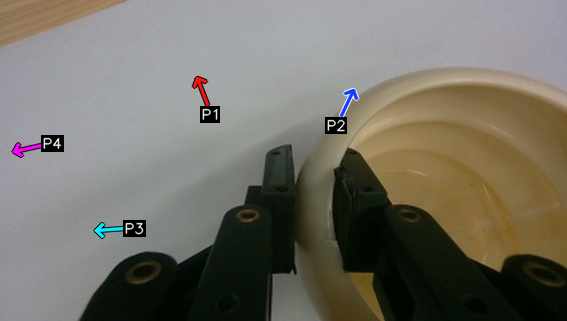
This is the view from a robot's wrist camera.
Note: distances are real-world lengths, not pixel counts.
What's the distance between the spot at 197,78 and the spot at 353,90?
That's roughly 11.5cm.

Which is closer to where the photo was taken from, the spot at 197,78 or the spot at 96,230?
It looks like the spot at 96,230 is nearer.

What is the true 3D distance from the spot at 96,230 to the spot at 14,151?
Straight line: 8.5cm.

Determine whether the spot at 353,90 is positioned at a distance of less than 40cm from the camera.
Yes

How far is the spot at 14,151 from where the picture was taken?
Close to 19.4cm.

